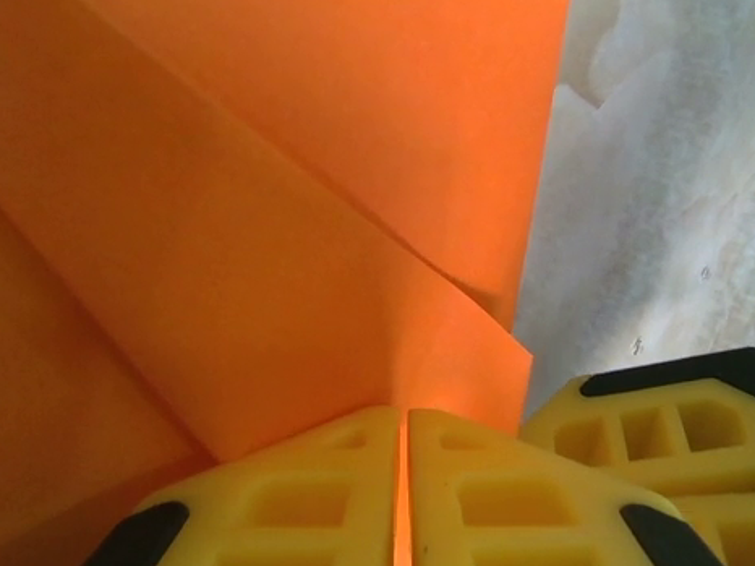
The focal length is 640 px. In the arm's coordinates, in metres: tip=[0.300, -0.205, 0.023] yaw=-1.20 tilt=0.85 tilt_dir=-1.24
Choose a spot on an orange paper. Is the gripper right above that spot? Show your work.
Orange paper: at (242, 227)
Going straight down, the gripper lands at: (358, 405)
Offset right in the picture: about -0.018 m
Offset up in the picture: about 0.040 m
Picture right, in the arm's axes = (cos(yaw), sin(yaw)) = (cos(-1.20), sin(-1.20)) = (0.362, -0.932)
Picture up, in the arm's axes = (-sin(yaw), cos(yaw)) = (0.932, 0.362)
Move = offset right * picture right + offset up * picture up = -0.018 * (0.362, -0.932) + 0.040 * (0.932, 0.362) = (0.031, 0.031) m
New position = tip + move = (0.300, -0.205) + (0.031, 0.031) = (0.331, -0.174) m
Distance to move = sqrt(0.031^2 + 0.031^2) = 0.044 m
Lined up (within 0.02 m)? 0.044 >= 0.02, so no
